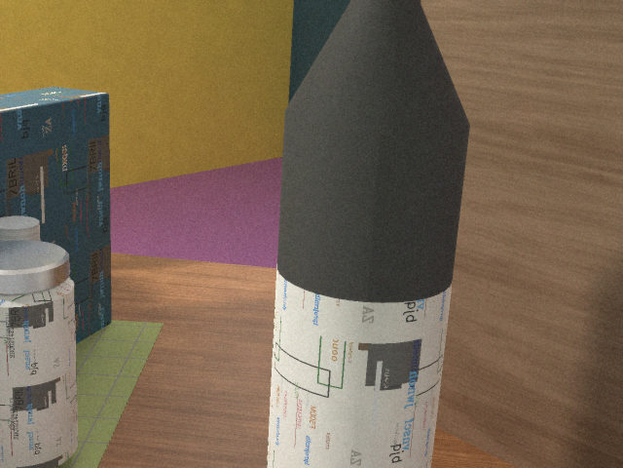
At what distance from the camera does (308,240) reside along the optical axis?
0.385 meters

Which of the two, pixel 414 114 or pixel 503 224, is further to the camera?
pixel 503 224

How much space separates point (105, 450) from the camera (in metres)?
0.534

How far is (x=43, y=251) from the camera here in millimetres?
492

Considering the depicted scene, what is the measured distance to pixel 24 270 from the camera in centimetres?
46.0

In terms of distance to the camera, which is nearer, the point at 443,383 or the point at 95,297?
the point at 443,383

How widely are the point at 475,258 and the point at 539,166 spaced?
0.252ft

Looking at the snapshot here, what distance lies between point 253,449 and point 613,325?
0.237 metres

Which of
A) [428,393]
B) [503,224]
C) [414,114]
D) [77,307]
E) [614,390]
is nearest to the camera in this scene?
[414,114]

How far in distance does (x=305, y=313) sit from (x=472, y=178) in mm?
187

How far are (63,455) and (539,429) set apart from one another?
0.960ft

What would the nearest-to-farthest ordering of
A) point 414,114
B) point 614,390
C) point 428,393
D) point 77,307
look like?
1. point 414,114
2. point 428,393
3. point 614,390
4. point 77,307

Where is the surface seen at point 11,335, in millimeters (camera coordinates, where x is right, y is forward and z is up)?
(-166, 465, -56)

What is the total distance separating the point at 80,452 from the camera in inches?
20.79

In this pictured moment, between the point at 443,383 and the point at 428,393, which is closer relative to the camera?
the point at 428,393

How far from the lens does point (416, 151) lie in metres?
0.364

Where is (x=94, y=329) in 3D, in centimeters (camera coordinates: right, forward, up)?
(-18.0, 69.9, -7.9)

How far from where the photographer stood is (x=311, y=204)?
37.9cm

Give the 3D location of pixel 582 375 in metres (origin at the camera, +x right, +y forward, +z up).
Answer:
(0.161, 0.499, -0.084)

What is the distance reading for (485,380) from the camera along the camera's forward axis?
0.550 meters

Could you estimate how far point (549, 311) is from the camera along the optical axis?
1.665ft

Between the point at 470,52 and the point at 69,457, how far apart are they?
0.348 metres

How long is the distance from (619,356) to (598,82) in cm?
15.5
